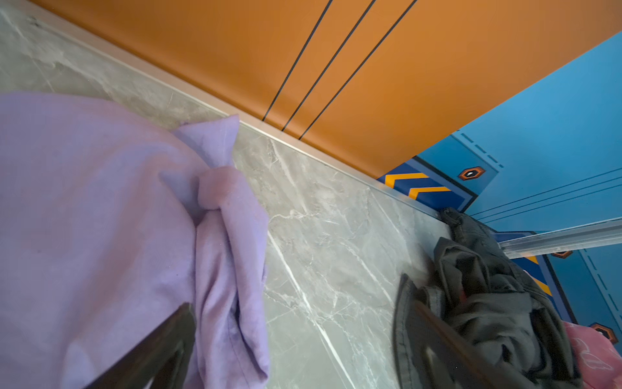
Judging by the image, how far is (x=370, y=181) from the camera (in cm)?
45.3

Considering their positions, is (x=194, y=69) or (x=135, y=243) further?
(x=194, y=69)

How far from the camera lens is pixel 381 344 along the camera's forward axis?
308mm

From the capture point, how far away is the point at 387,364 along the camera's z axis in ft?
0.985

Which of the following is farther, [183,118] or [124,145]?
[183,118]

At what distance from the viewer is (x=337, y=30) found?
0.253m

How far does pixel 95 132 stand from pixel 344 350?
1.113ft

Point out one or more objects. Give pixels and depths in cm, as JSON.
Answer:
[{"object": "cloth", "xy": [100, 219], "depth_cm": 17.2}]

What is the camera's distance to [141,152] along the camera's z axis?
189mm

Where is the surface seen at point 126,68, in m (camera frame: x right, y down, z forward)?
(-0.213, -0.139, 0.263)

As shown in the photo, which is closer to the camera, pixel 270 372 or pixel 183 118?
pixel 270 372

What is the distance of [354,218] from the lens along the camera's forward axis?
1.229 feet

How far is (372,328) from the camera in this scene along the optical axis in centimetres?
30.9

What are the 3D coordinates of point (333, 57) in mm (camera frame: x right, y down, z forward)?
(39, -160, 280)

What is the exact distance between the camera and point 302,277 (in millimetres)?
281

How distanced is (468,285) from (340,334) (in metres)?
0.252

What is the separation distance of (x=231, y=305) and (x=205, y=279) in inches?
1.10

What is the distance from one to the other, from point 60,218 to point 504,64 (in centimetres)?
47.8
